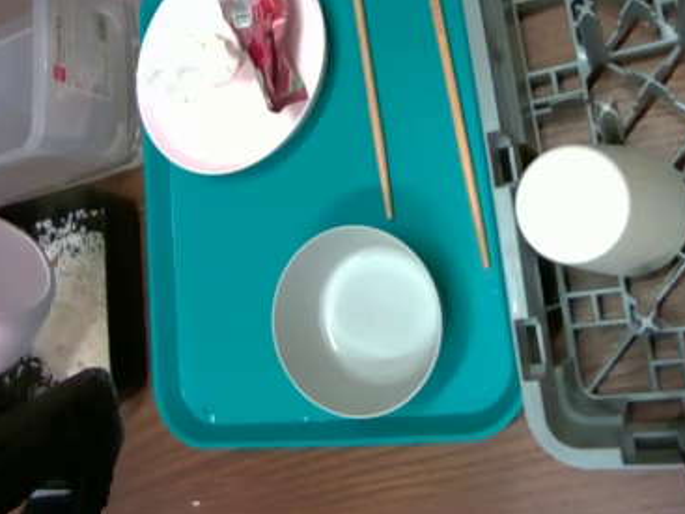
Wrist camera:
The large white plate at <219, 135> is positioned to the gripper's left.
The forward distance from the fingertips along the gripper's pointing direction to the large white plate at <219, 135> is 40 cm.
To reach the white cup at <601, 195>, the hand has to go right.
Only counting the approach direction, the white cup at <601, 195> is forward of the fingertip plane by 18 cm.
